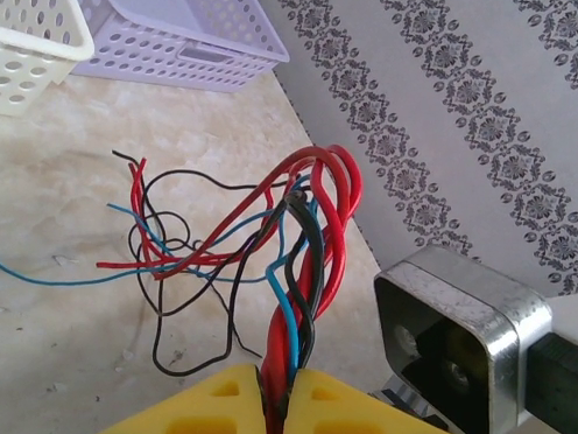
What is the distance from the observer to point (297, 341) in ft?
0.30

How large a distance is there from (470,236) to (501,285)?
0.57 meters

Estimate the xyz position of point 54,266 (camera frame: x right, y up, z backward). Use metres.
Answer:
(-0.145, -0.031, -0.276)

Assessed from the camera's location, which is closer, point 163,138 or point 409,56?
point 163,138

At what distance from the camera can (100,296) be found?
0.955ft

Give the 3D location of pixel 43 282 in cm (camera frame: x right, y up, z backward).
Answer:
(-14.6, -3.9, -26.6)

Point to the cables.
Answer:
(298, 205)

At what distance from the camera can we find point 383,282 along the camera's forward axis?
0.424 ft

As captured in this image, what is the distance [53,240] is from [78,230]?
21 mm

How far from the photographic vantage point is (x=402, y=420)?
7.1cm

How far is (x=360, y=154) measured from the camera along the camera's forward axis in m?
0.72

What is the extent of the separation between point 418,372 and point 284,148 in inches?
19.11

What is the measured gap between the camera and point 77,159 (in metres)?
0.33

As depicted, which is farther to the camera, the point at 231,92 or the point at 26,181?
the point at 231,92

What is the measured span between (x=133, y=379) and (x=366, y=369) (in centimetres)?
28.1

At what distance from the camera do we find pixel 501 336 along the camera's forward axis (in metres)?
0.10

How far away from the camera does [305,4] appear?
738mm

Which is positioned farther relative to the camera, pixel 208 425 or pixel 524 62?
pixel 524 62
